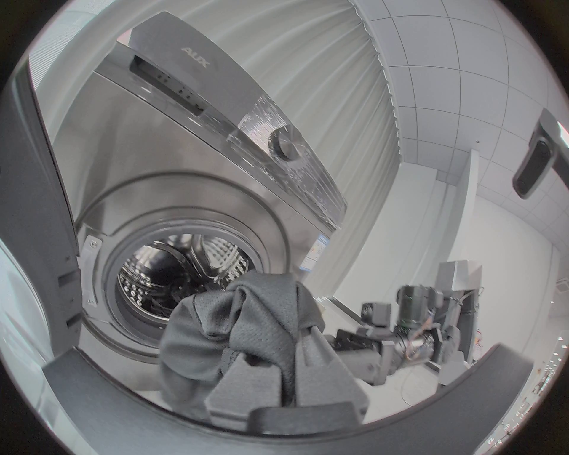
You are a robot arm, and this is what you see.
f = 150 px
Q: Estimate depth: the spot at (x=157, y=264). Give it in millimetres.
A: The depth is 438 millimetres.
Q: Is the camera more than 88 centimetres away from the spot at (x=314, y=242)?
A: no
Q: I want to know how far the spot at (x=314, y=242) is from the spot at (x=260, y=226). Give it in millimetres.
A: Just about 169 millimetres.
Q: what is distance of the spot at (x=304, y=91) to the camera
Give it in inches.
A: Around 28.2 inches.
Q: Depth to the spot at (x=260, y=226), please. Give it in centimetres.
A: Looks like 28.4 centimetres.
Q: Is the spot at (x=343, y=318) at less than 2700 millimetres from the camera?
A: yes
